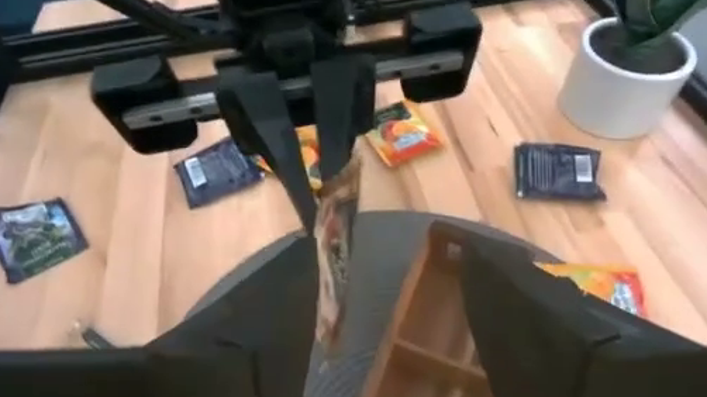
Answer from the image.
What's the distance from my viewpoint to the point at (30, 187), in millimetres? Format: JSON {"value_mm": 436}
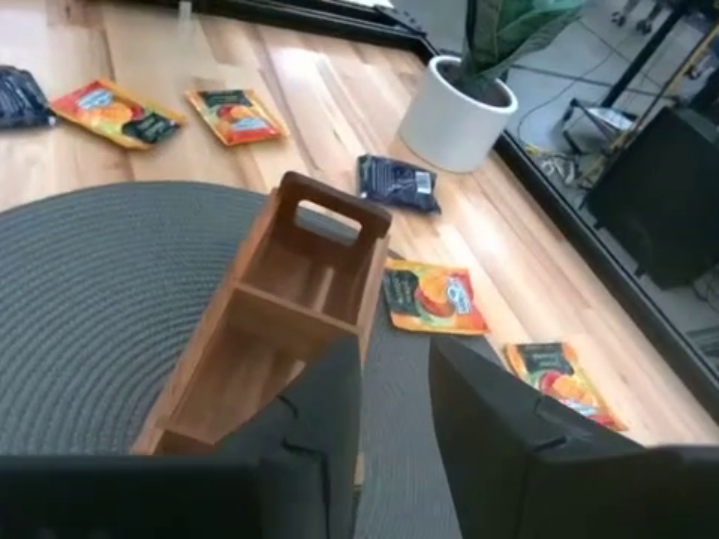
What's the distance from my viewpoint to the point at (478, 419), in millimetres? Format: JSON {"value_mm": 78}
